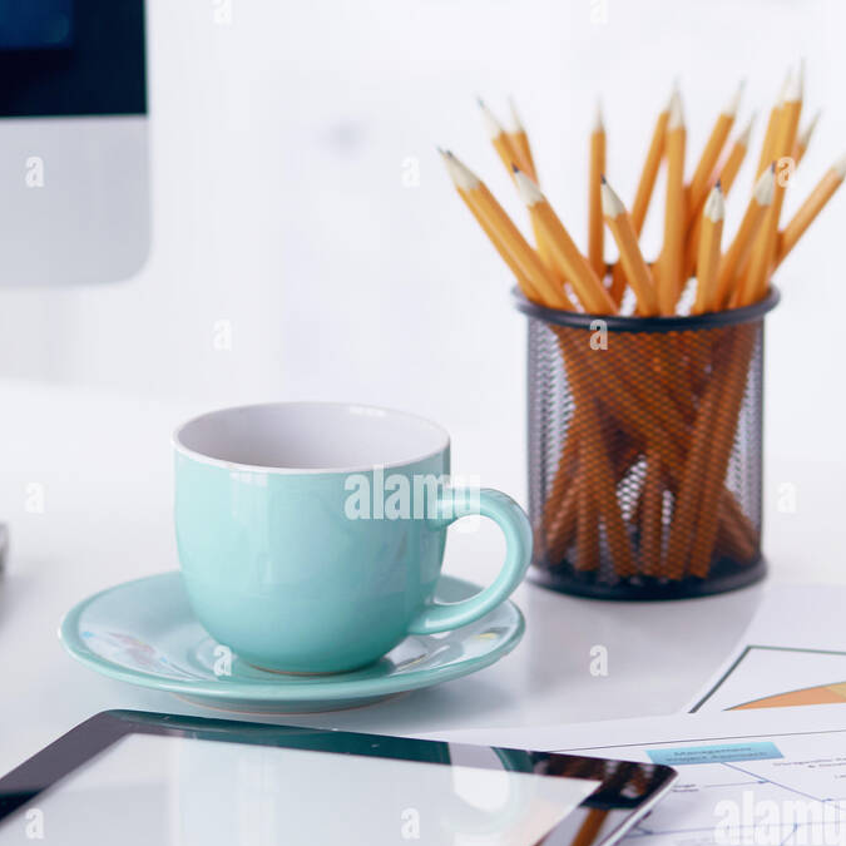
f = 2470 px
The true width of the yellow pencil at (673, 211) is 0.7 centimeters.
The teal coffee cup at (325, 533) is roughly 11.4 centimeters across.
The pencil holder at (646, 450) measures 8.3 centimeters across.
